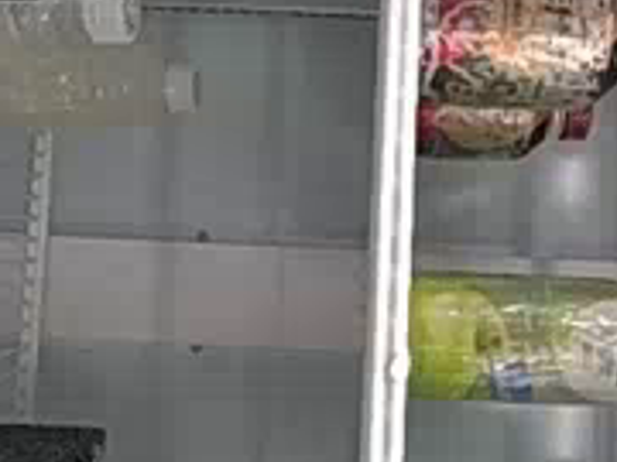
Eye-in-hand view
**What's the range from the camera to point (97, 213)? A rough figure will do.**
The distance from the camera to point (97, 213) is 64 cm.

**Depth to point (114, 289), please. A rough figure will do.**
The estimated depth of point (114, 289) from the camera is 64 cm.

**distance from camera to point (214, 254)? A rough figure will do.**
From the look of it, point (214, 254) is 63 cm from the camera.

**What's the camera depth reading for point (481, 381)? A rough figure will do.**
The distance between the lens and point (481, 381) is 33 cm.

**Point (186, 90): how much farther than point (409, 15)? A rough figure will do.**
Measured from the camera, point (186, 90) sits behind point (409, 15) by 20 cm.

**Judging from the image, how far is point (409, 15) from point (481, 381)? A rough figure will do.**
Point (409, 15) and point (481, 381) sit about 16 cm from each other.

